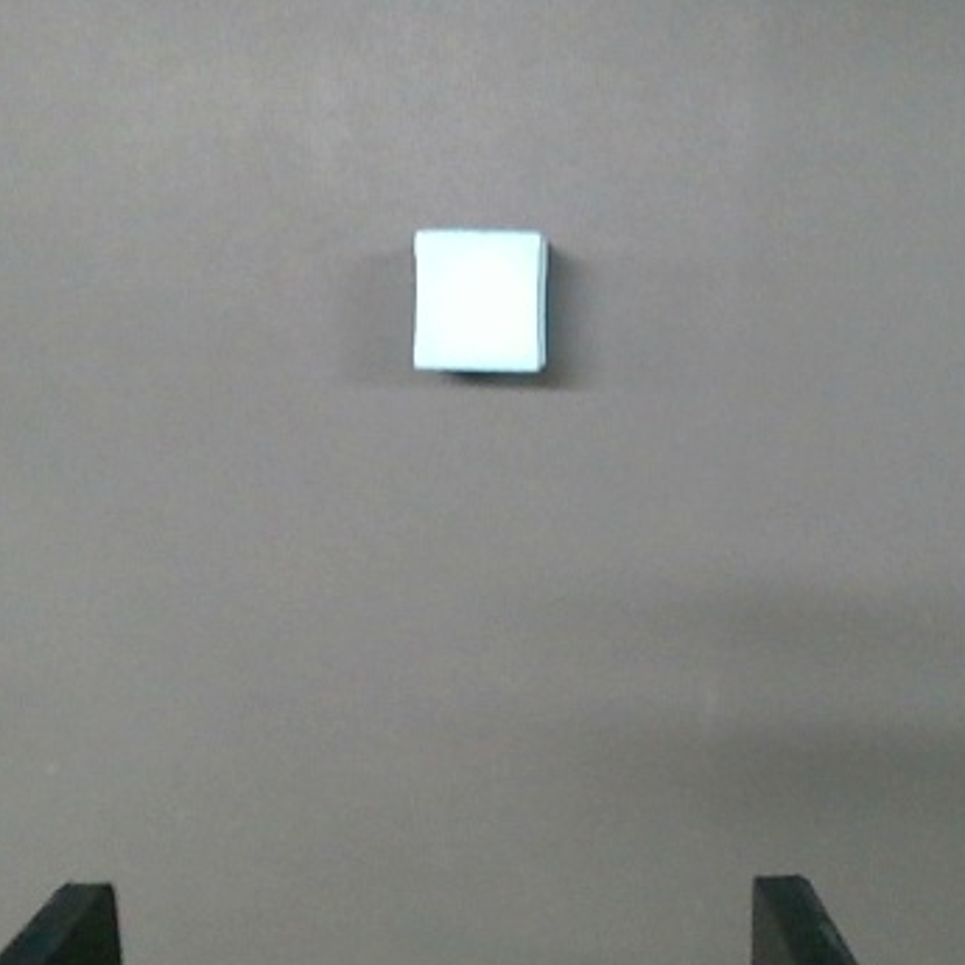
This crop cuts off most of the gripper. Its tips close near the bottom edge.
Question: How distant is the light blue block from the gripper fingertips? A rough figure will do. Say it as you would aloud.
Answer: Three hundred eighty-six millimetres

